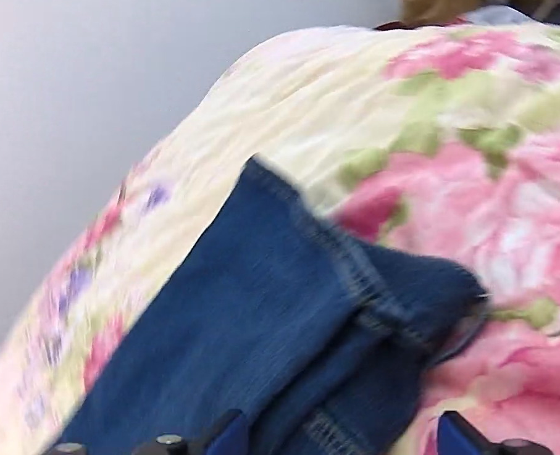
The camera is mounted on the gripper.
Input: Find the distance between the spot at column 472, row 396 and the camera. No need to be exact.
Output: Estimated at 0.16 meters.
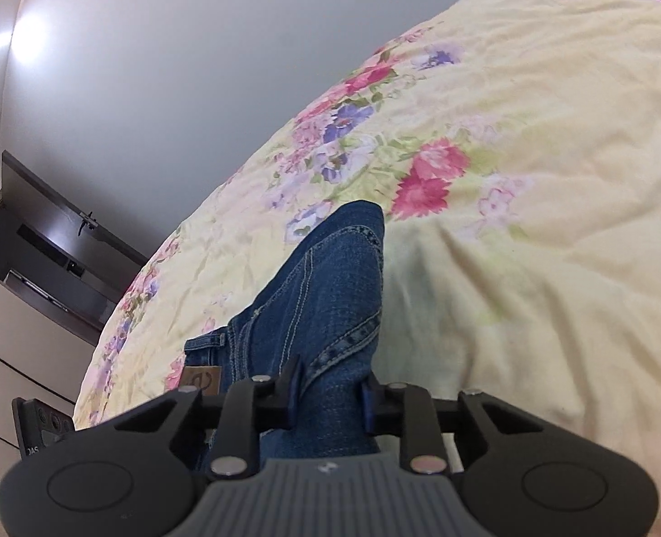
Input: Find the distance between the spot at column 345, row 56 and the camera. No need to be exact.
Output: Estimated at 1.49 meters.
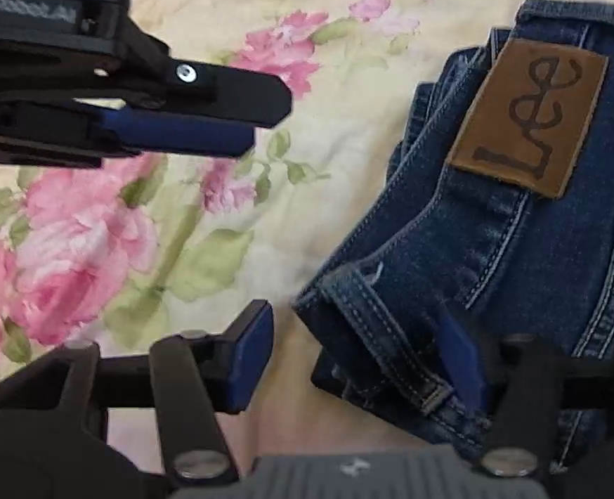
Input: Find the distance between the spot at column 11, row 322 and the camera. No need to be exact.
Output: Estimated at 0.32 meters.
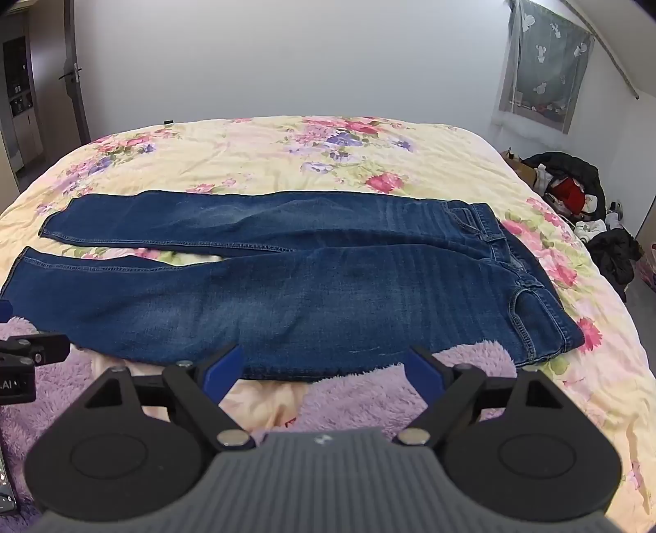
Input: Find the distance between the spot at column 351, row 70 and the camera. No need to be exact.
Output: Estimated at 1.73 meters.
